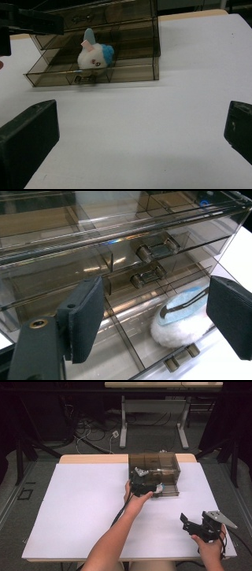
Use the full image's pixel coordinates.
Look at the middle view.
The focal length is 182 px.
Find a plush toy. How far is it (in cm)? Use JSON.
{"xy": [184, 321], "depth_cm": 14.4}
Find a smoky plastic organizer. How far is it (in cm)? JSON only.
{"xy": [91, 237], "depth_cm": 10.9}
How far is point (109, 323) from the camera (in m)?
0.18
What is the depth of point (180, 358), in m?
0.17
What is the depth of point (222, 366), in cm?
18.0
